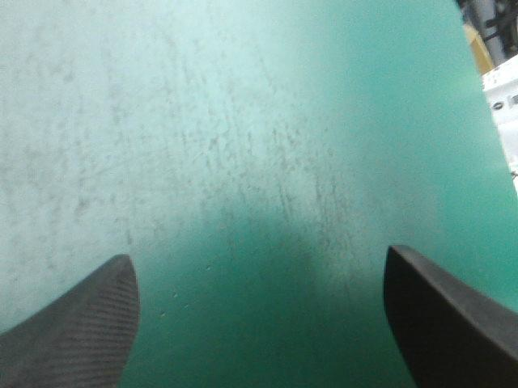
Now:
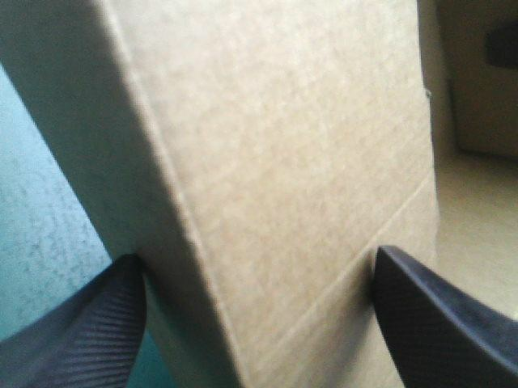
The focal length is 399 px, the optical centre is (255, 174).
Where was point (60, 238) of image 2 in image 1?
[234, 139]
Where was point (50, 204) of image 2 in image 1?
[225, 102]
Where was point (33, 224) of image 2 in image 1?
[213, 116]
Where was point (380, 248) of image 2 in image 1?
on the gripper
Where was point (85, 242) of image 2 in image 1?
[252, 150]
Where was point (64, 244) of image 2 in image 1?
[237, 146]
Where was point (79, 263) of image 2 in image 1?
[249, 169]
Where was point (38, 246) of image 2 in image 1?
[218, 140]
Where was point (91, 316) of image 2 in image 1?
on the gripper
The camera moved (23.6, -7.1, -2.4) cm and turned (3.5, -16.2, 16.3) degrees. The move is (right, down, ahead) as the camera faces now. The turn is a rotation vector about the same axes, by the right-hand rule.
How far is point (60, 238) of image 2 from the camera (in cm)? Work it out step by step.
In image 1: (234, 139)
Lens distortion: small
Corrected for the turn = (234, 139) rotated by (-3.5, 16.2, -16.3) degrees = (341, 154)
Shift in x = 341 - 60 = 281 px
Pixels from centre = 341 - 255 = 86 px
Depth = (focal length × move right - pixels from centre × move ahead) / shift = (399 × 23.6 - 86 × (-2.4)) / 281 = (9416.4 - (-206.4)) / 281 = 9622.8 / 281 = 34.2 cm
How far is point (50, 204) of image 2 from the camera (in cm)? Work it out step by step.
In image 1: (225, 102)
Lens distortion: small
Corrected for the turn = (225, 102) rotated by (-3.5, 16.2, -16.3) degrees = (321, 121)
Shift in x = 321 - 50 = 271 px
Pixels from centre = 321 - 255 = 66 px
Depth = (focal length × move right - pixels from centre × move ahead) / shift = (399 × 23.6 - 66 × (-2.4)) / 271 = (9416.4 - (-158.4)) / 271 = 9574.8 / 271 = 35.3 cm
